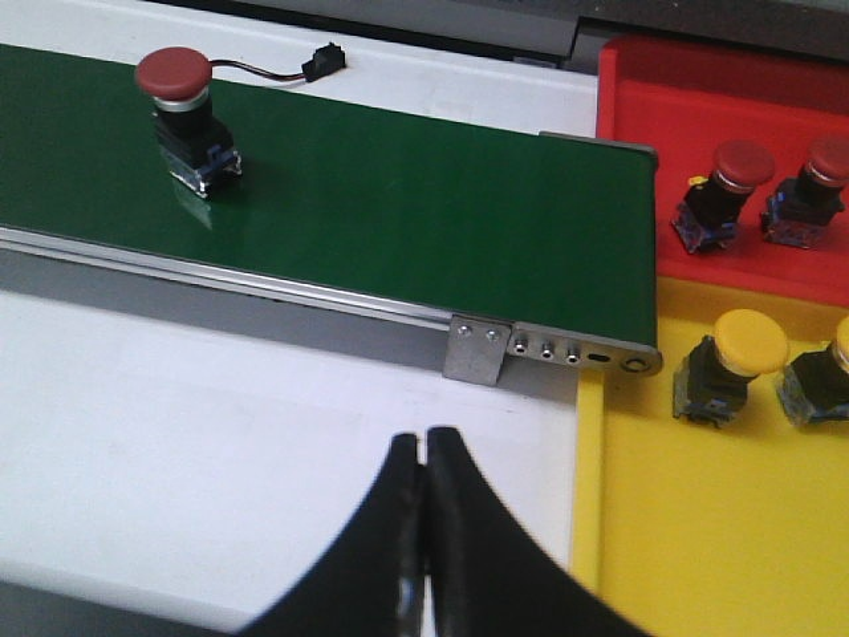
1. How wide is the yellow button seen at (752,348) where the fingers would close on it?
36 mm
2. Find the true width of the red button seen at (173,73).
37 mm
